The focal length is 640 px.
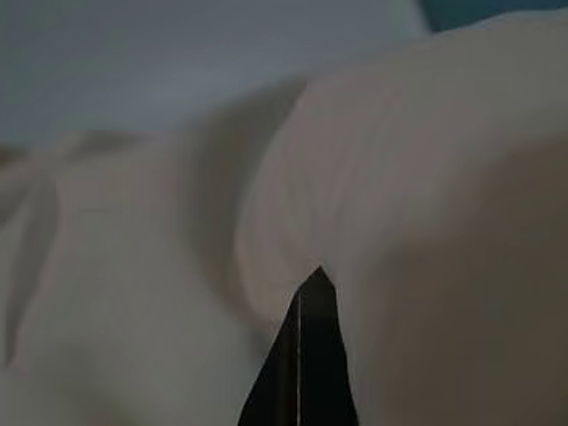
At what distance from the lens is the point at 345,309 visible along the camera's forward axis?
8.1cm

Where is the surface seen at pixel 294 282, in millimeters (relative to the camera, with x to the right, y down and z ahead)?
(2, 12, 111)

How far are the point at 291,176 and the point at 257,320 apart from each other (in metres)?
0.03

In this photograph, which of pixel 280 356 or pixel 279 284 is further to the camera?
pixel 279 284

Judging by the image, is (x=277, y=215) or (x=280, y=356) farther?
(x=277, y=215)

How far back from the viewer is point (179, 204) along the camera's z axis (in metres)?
0.13

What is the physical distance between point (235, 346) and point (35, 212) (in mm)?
67

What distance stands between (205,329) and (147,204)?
0.108 feet

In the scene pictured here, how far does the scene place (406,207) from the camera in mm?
83

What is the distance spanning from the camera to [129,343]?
0.12 m

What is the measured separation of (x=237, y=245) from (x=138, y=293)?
2.2 cm

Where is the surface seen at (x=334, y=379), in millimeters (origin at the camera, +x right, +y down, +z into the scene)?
(6, 20, 76)

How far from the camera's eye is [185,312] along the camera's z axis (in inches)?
4.73

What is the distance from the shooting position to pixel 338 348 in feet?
0.26

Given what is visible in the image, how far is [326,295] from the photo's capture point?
3.24 inches

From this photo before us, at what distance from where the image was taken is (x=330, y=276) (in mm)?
83
